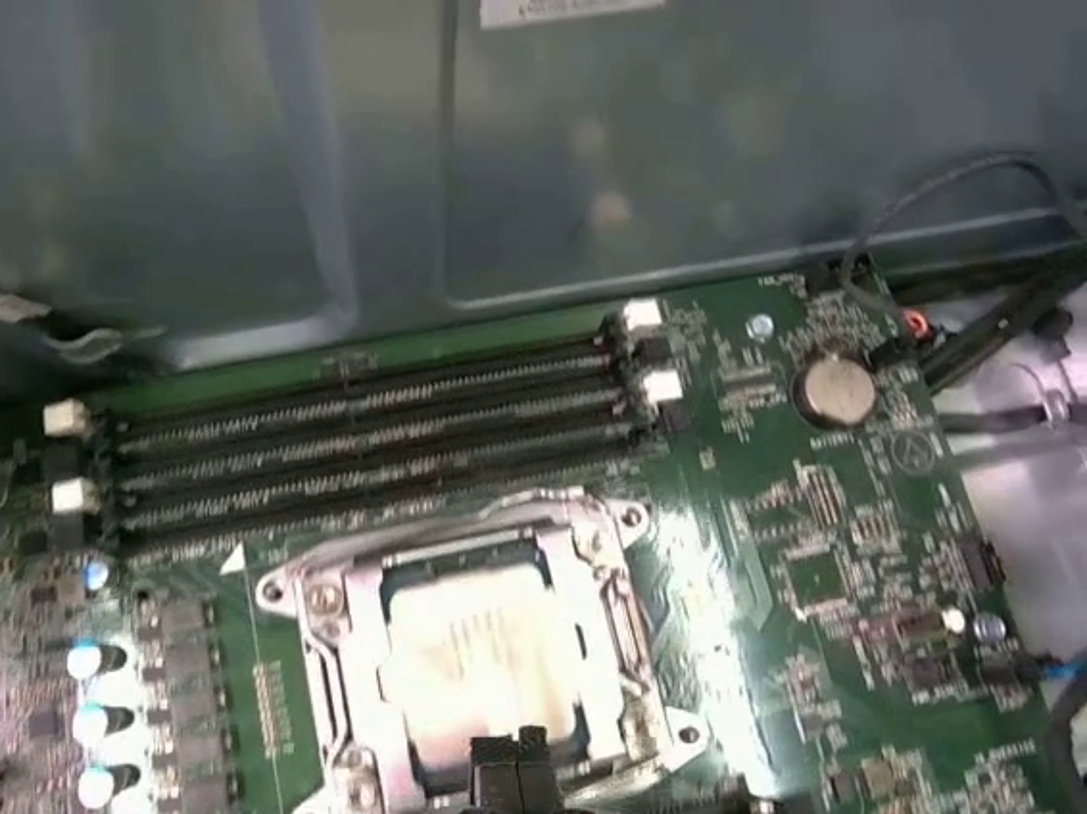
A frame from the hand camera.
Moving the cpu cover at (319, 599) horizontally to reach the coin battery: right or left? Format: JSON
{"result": "right"}
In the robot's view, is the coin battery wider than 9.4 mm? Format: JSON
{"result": true}
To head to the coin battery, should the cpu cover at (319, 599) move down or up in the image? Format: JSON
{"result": "up"}
